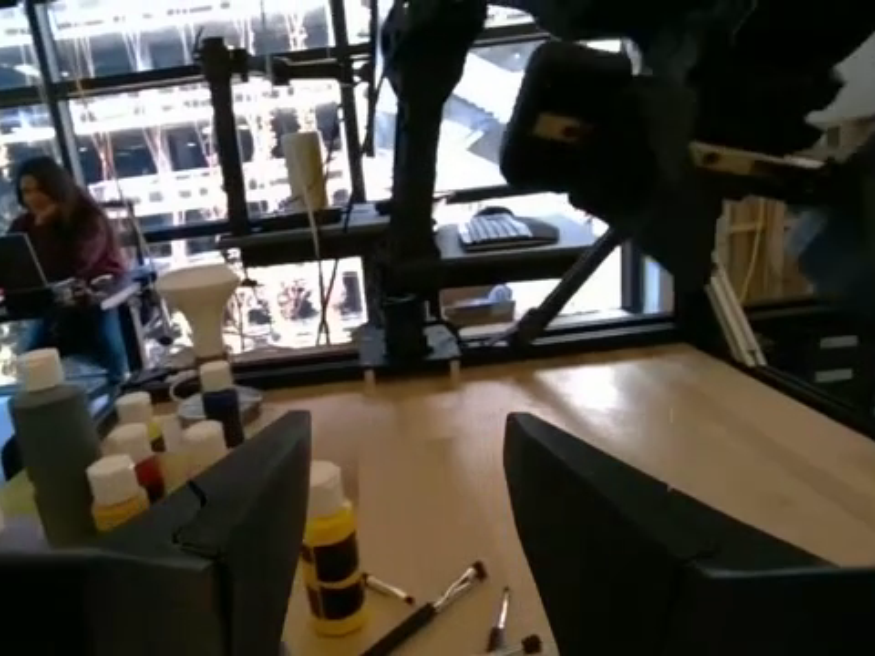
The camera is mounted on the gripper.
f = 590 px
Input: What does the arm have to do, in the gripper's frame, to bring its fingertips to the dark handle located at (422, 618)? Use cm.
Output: Right 3.0 cm, down 21.8 cm, forward 16.9 cm.
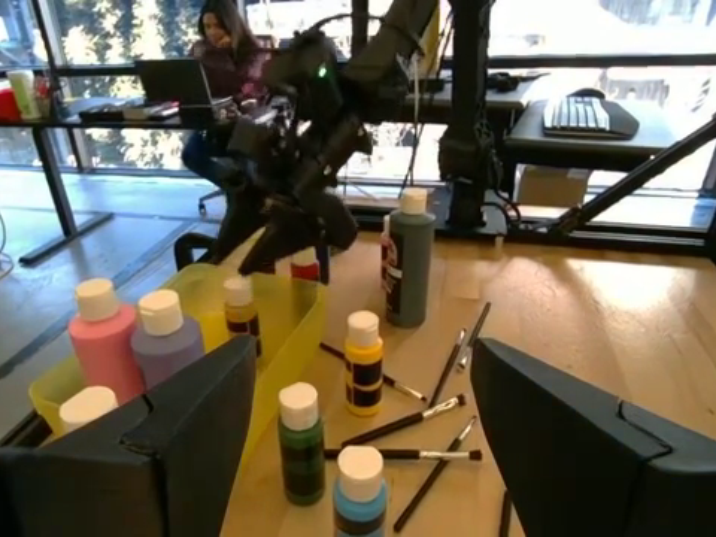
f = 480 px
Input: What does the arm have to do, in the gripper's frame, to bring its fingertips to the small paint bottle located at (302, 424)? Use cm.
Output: Left 2.2 cm, down 15.8 cm, forward 18.3 cm.
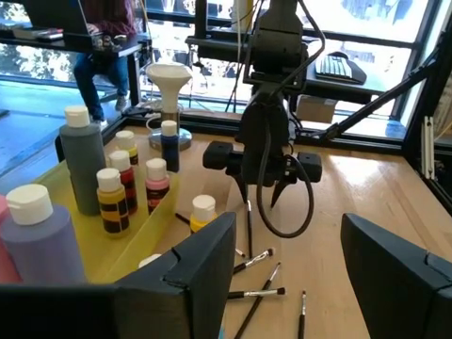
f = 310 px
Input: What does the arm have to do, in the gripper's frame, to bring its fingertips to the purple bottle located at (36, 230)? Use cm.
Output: Left 19.0 cm, down 7.1 cm, forward 11.4 cm.
